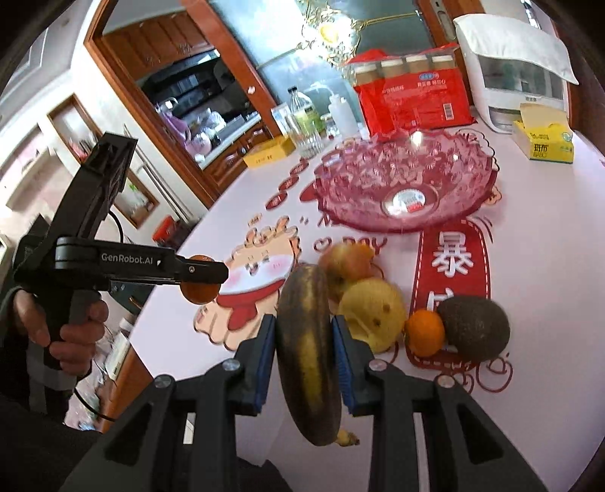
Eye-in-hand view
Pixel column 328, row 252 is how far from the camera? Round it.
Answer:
26 cm
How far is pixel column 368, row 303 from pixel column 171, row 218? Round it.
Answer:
156 cm
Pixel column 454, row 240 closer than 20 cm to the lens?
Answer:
no
